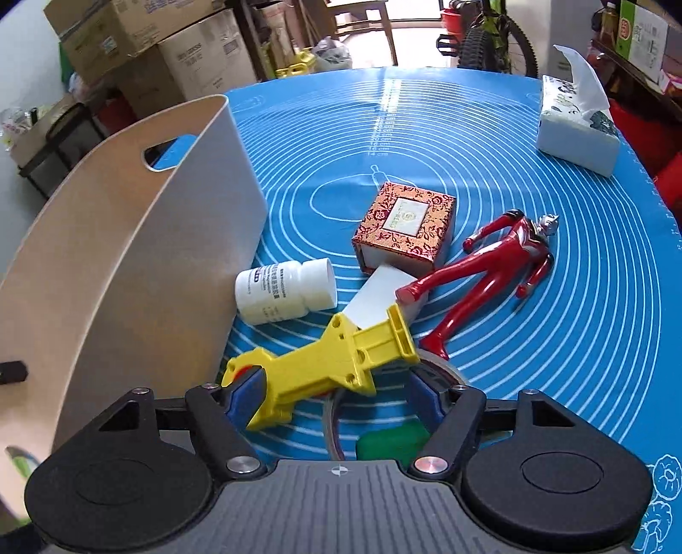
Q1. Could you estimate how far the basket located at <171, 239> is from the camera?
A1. Approximately 138 mm.

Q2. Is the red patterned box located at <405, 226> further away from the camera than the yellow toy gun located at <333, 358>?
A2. Yes.

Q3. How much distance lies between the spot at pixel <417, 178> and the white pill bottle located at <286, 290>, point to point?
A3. Approximately 160 mm.

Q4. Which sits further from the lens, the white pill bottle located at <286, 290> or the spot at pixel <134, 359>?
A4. The white pill bottle located at <286, 290>.

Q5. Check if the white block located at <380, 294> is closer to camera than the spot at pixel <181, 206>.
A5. No.

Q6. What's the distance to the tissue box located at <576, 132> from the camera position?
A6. Approximately 210 mm.

